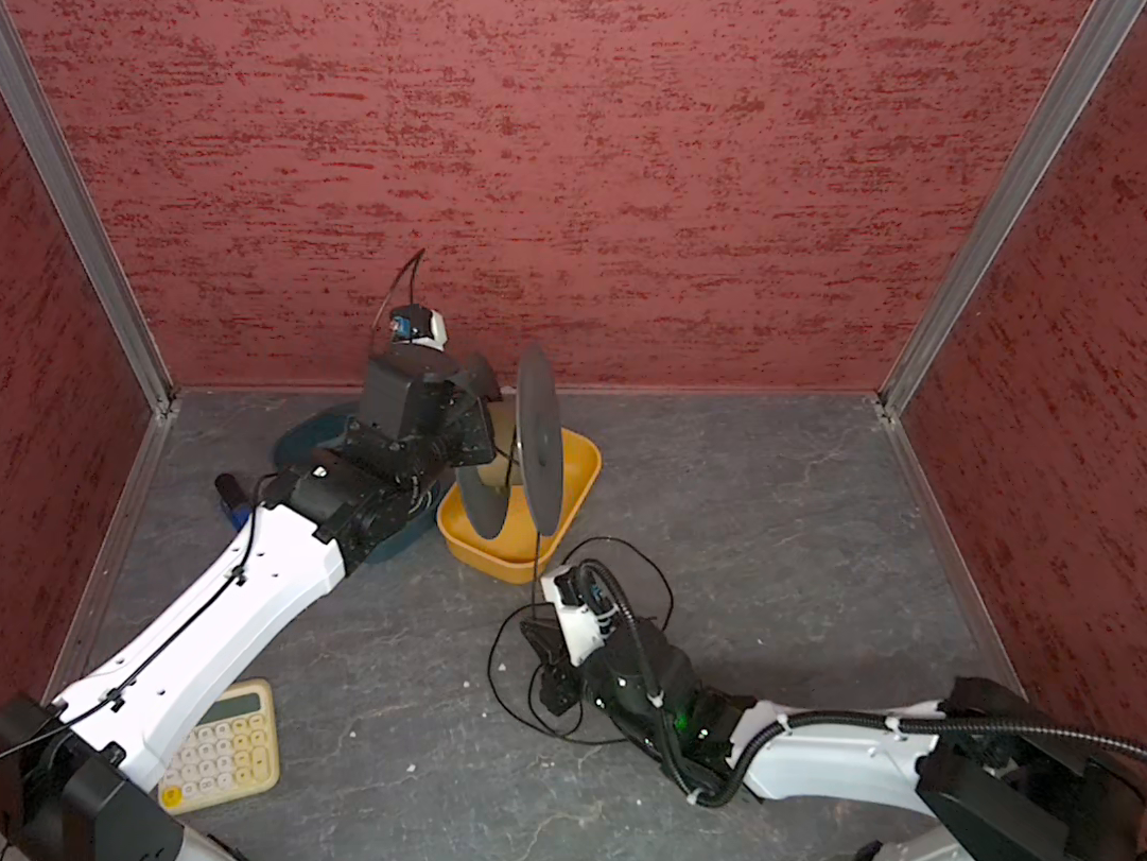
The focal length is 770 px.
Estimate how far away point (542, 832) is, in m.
0.83
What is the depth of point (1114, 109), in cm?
83.8
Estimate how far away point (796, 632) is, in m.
0.99
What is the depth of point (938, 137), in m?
0.94
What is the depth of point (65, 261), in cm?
101.8
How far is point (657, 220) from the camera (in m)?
1.02
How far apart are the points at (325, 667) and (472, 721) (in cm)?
19.6
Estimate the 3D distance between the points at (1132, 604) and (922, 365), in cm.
49.5
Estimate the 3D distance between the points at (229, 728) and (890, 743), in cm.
68.1
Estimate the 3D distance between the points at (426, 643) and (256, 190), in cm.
62.3
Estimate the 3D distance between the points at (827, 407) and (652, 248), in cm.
41.4
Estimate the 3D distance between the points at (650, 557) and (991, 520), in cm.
47.0
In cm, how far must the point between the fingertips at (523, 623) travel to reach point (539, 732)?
13.1
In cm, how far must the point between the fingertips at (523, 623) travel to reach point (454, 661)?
14.6
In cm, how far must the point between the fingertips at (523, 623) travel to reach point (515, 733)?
14.8
